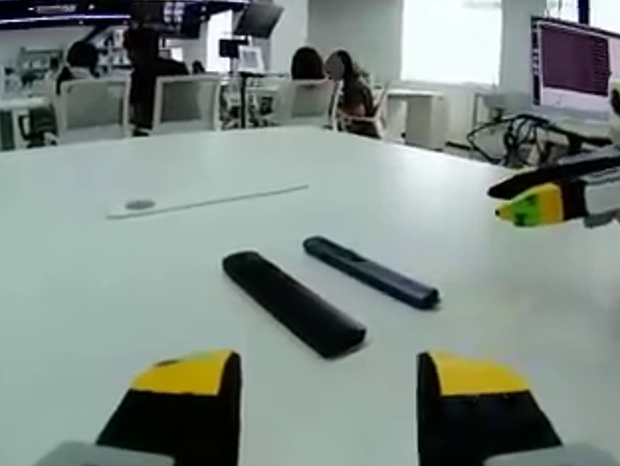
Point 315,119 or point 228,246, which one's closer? point 228,246
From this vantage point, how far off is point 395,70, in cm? 523.0
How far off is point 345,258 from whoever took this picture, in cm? 37.3
